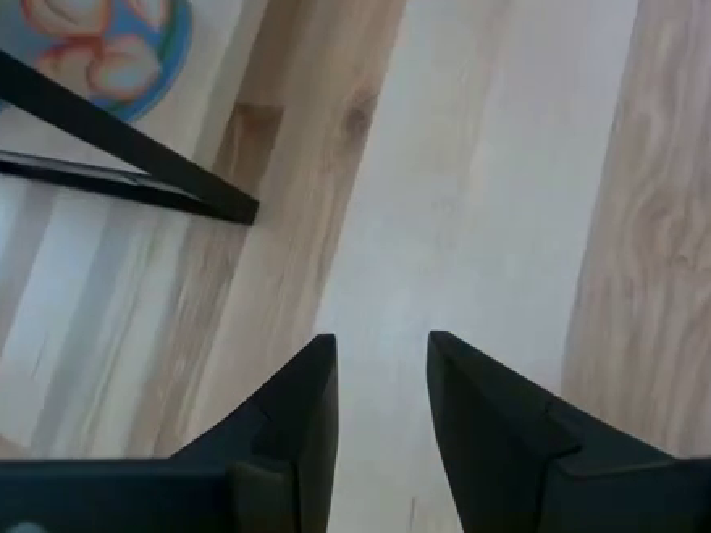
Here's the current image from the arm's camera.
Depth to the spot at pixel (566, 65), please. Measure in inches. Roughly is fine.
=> 7
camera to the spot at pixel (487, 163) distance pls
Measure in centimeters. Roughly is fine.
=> 19
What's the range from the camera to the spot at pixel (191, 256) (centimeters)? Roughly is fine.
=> 23
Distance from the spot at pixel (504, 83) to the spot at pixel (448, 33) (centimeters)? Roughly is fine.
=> 3
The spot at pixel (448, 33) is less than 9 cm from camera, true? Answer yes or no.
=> no
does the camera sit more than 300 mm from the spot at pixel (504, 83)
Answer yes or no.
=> no
